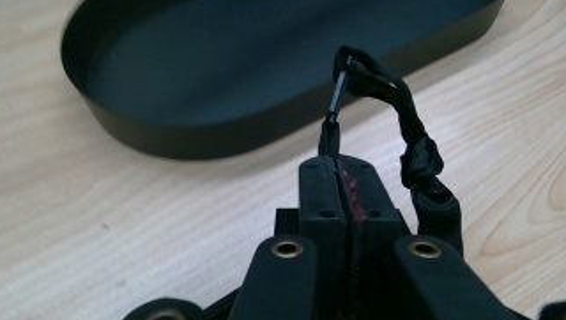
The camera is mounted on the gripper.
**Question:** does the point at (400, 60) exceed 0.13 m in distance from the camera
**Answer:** Yes.

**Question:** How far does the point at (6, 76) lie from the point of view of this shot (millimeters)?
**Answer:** Approximately 241 mm.

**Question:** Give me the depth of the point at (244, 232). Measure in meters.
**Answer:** 0.178 m or so.

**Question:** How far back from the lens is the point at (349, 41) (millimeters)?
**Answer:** Maybe 248 mm.

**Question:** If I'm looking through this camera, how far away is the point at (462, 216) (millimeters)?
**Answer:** About 178 mm from the camera.

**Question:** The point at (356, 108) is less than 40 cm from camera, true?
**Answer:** Yes.

